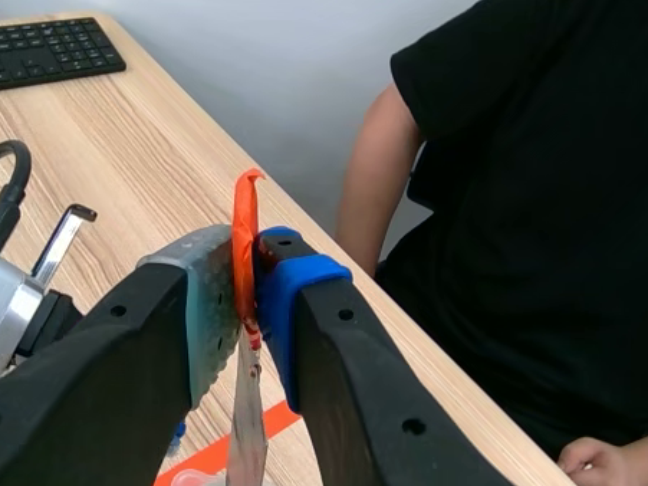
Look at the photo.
the spot at (451,256) z-depth:
0.705 m.
direct distance the spot at (211,479)–the spot at (253,81):
0.629 m.
farther item, the spot at (253,81) vs the spot at (625,42):
The spot at (253,81).
estimated depth of the spot at (352,430):
0.071 m.
the spot at (211,479) distance to camera:
0.397 m.
3D dist the spot at (625,42) to the spot at (451,256):
0.296 m.
the spot at (148,32) depth value:
0.817 m.
